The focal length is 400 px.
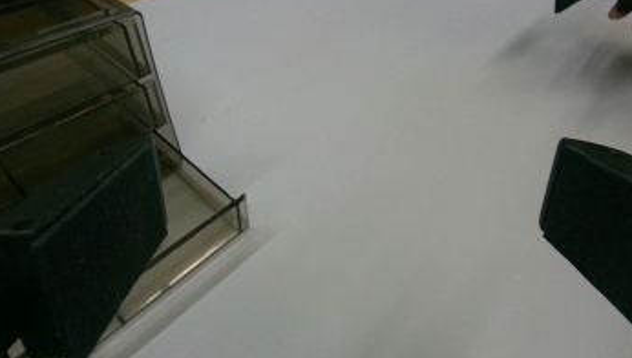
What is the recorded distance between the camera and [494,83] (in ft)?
1.13

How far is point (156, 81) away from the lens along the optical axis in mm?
213

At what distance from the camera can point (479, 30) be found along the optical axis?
409 mm

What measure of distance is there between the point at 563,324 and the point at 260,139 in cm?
21.4

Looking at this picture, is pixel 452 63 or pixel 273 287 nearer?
pixel 273 287

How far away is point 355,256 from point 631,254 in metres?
0.16

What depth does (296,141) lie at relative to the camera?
0.29 m

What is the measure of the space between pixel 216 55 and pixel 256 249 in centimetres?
20.9

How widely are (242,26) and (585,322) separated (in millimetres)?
368

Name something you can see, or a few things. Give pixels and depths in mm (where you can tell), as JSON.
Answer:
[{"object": "box", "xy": [35, 68], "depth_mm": 167}, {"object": "open drawer", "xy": [183, 225]}]

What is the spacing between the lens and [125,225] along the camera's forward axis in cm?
7.6

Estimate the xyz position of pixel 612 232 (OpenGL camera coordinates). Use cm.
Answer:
(5.5, -1.0, -7.2)

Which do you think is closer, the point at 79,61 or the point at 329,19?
the point at 79,61

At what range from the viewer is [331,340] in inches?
7.59

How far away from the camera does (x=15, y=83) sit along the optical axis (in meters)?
0.17

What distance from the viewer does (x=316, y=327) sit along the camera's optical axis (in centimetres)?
19.7

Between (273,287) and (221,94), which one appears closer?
(273,287)

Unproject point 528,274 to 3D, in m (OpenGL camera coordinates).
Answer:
(0.119, -0.054, -0.219)
